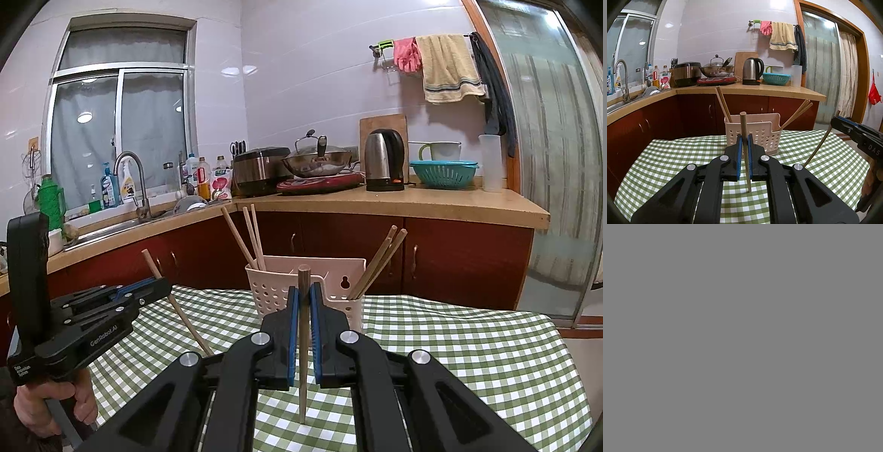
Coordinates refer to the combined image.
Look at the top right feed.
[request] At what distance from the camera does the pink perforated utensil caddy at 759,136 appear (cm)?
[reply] 31.5 centimeters
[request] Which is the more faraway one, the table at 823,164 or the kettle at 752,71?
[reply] the kettle
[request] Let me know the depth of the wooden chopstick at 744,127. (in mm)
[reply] 113 millimeters
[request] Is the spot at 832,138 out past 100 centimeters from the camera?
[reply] no
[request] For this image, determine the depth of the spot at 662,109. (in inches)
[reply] 23.8 inches
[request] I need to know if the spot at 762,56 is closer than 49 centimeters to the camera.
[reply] no
